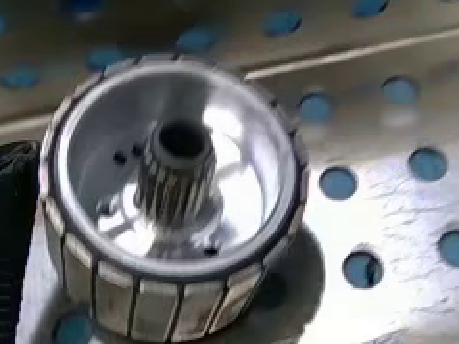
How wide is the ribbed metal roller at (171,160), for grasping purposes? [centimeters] 3.0 cm
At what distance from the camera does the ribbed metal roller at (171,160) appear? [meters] 0.082 m
